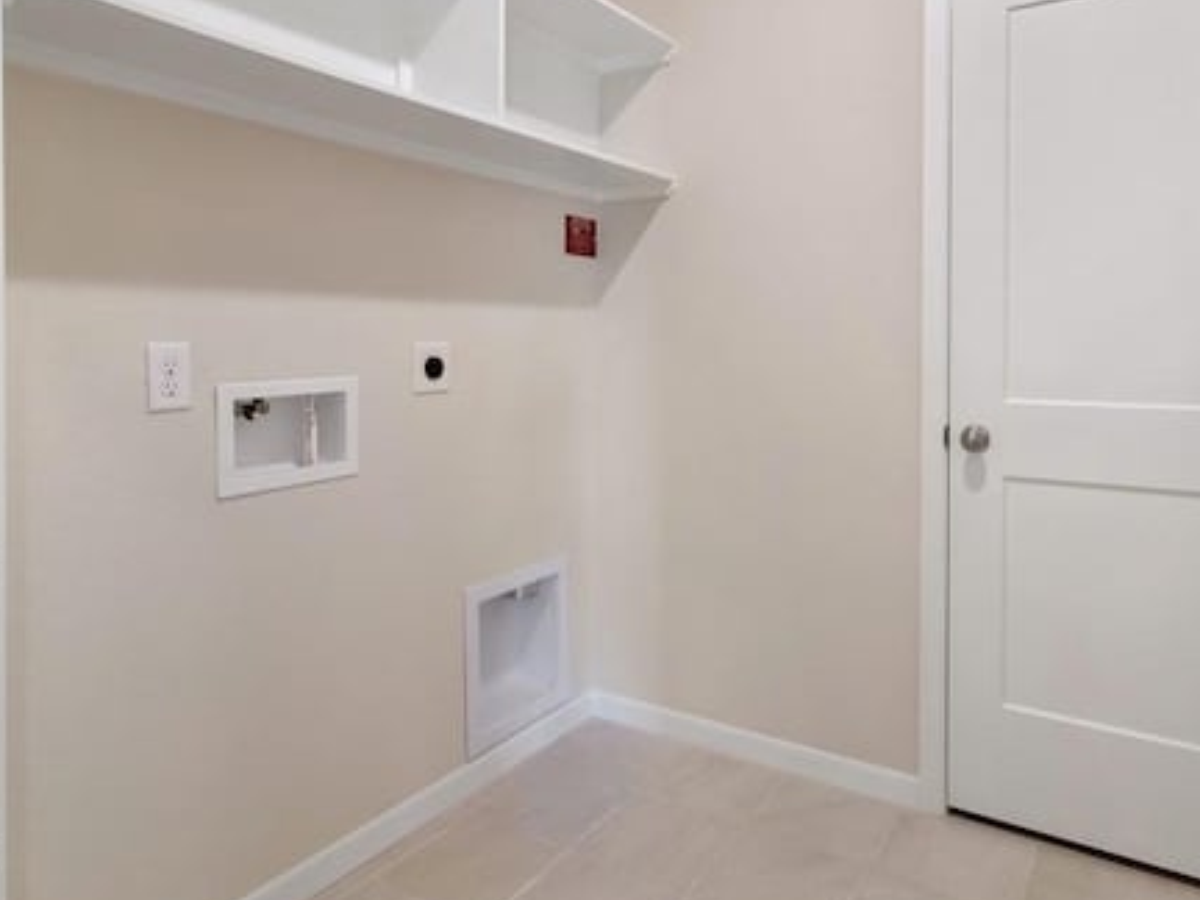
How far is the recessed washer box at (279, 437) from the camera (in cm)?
178.1
